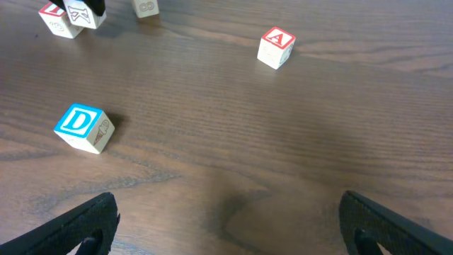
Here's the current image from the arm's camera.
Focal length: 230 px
By how much, and which way, is the cube at pixel (83, 127) off to the side of the gripper in inches?
4.6 to the left
Along the approach direction, how far is the cube at pixel (83, 127) past the fingertips in inches?
3.9
